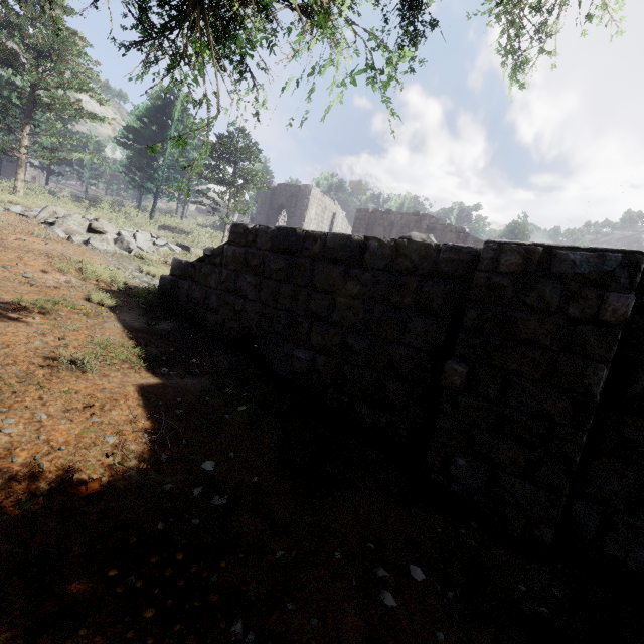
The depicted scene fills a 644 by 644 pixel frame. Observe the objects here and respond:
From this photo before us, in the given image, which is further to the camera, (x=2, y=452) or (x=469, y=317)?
(x=469, y=317)

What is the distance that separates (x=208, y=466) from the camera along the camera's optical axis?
321cm

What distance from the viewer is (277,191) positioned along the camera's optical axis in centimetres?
3127

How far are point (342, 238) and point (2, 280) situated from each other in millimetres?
5765

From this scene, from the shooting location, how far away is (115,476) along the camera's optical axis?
282 centimetres

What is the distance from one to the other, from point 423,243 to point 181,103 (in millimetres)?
29563

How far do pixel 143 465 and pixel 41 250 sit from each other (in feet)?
23.4

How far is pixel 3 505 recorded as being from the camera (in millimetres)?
2232

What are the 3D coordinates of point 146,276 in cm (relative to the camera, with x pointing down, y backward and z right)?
(-130, -916, -499)

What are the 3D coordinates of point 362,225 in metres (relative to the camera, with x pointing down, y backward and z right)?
(-8.01, -26.83, 3.40)

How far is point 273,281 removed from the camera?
5.71 meters

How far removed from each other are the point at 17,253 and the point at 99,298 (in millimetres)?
2277

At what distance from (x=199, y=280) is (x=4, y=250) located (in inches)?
152

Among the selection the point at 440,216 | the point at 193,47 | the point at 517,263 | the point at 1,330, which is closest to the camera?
the point at 193,47

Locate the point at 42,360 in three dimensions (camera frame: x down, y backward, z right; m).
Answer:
(0.45, -3.78, -3.27)

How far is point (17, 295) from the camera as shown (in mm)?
5062

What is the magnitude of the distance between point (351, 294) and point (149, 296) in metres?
4.85

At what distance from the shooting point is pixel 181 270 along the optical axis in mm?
7230

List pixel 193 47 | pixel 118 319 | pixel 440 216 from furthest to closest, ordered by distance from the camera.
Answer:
pixel 440 216
pixel 118 319
pixel 193 47

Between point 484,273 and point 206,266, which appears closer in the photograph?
point 484,273

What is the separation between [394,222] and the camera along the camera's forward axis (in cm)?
2559

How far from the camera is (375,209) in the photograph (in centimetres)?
2648

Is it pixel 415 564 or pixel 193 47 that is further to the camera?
pixel 415 564
